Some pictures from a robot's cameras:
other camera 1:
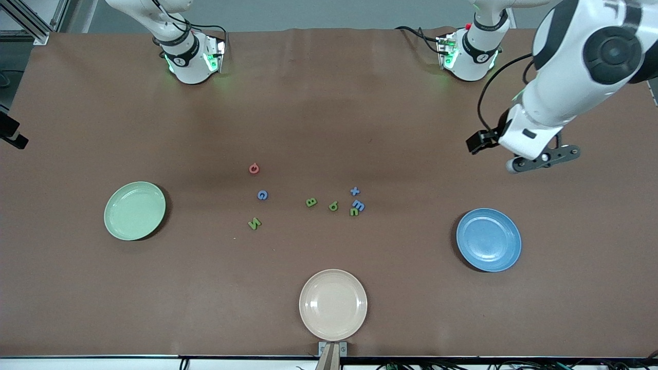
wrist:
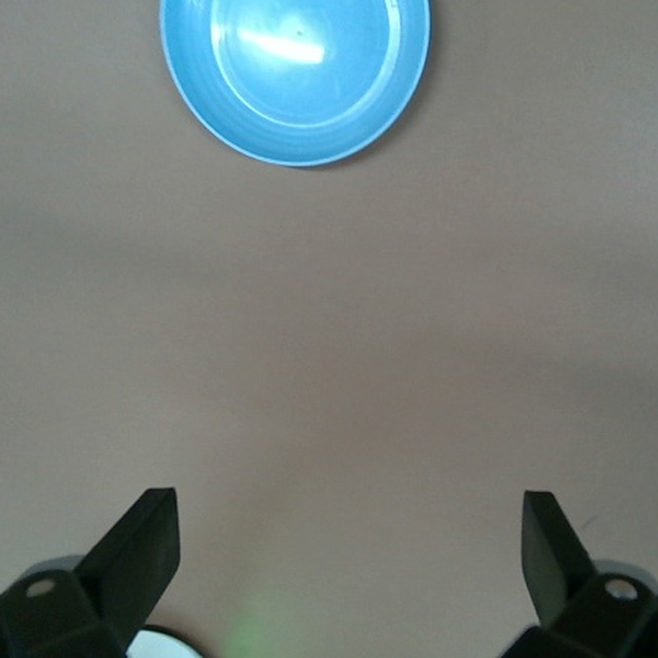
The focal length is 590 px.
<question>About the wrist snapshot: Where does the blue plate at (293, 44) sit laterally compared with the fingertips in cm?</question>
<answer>left 6.2</answer>
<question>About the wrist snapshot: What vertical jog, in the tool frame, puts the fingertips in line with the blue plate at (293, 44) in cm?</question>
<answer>up 23.4</answer>
